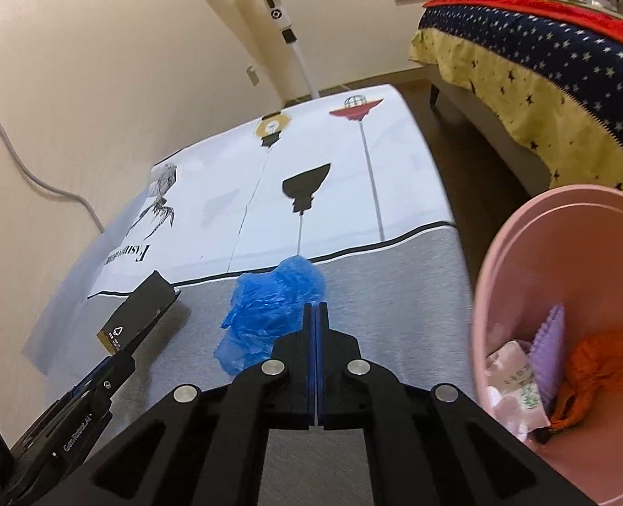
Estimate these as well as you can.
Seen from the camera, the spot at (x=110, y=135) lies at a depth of 396 mm.
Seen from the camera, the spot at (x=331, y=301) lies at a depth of 182 mm.
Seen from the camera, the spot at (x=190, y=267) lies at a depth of 268 mm.
